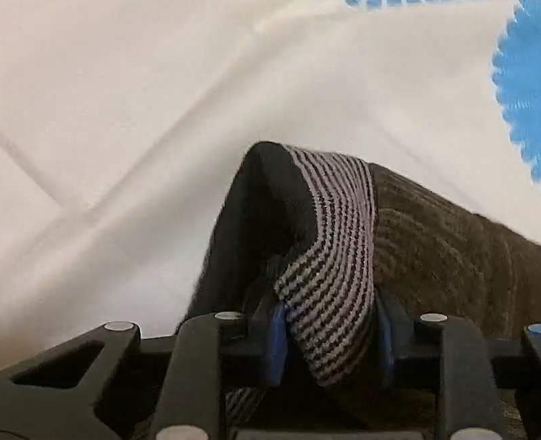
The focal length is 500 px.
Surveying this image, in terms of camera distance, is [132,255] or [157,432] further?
[132,255]

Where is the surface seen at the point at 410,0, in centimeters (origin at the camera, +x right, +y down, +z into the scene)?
(9.2, -14.8, 30.8)

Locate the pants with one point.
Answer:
(515, 261)

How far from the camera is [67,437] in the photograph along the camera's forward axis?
6.3 cm

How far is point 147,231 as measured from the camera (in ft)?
0.74

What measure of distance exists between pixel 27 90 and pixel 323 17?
0.18 metres

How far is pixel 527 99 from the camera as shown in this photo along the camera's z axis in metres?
0.31

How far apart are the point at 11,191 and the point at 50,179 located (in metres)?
0.02

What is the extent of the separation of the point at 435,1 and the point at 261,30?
13.6 cm

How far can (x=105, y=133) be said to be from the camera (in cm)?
23.3

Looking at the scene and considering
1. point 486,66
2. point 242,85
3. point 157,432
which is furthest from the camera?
point 486,66

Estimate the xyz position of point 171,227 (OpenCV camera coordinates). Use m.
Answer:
(-0.045, 0.004, 0.229)

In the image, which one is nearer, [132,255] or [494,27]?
[132,255]

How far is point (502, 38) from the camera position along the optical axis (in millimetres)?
323

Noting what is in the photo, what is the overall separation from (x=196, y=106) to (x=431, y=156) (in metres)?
0.13

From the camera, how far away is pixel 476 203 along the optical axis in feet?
0.91

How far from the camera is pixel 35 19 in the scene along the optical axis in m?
0.24

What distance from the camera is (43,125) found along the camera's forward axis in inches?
8.97
